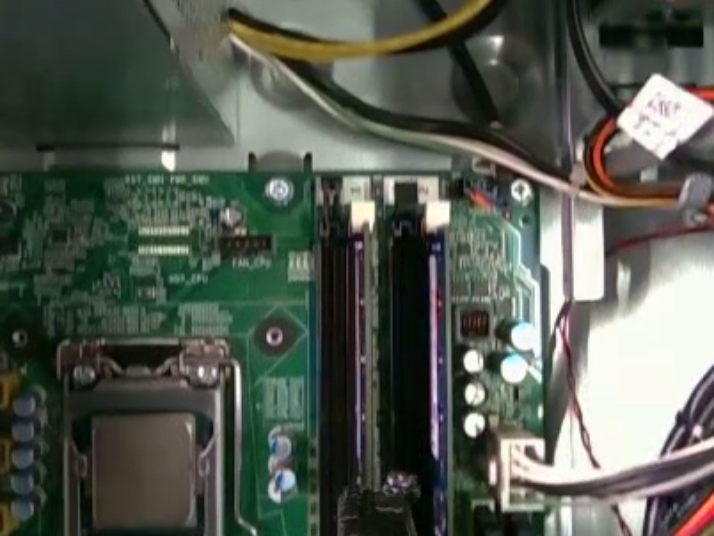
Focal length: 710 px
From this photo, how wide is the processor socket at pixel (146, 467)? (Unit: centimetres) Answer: 3.0 cm, roughly.
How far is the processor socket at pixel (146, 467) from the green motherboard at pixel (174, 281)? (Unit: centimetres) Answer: roughly 5.4 cm
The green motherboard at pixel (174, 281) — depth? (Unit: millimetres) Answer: It's roughly 210 mm from the lens.
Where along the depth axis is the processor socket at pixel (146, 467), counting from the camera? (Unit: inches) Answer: The camera is 7.9 in from the processor socket at pixel (146, 467).
